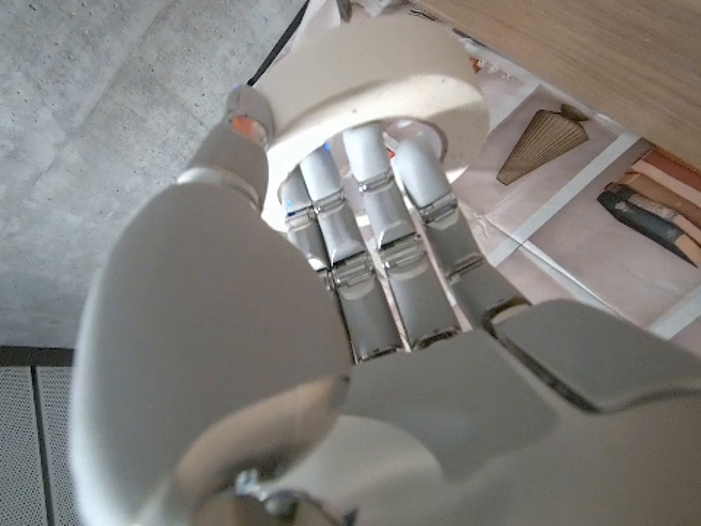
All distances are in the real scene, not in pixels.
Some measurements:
Question: distance from the spot at pixel x=154, y=107 to the spot at pixel x=24, y=222? A rough figure will do.
Answer: About 48 cm

Question: distance from the spot at pixel x=72, y=360 to the spot at pixel x=669, y=70? A rough figure will do.
Answer: About 179 cm

Question: distance from the spot at pixel x=9, y=494 to the spot at pixel x=50, y=225? A rough figure will do.
Answer: About 74 cm

Question: What's farther from the viewpoint: the spot at pixel x=669, y=70 or the spot at pixel x=50, y=225?
Answer: The spot at pixel x=50, y=225

Question: Between the spot at pixel x=72, y=360 and the spot at pixel x=154, y=107, which is further from where the shot was taken?
Answer: The spot at pixel x=72, y=360

Question: please estimate depth for the spot at pixel x=2, y=387
A rough figure will do.
Answer: About 97 cm

Question: How far away from the viewer does the spot at pixel x=9, y=494 sit? A rough figure will do.
Answer: About 83 cm

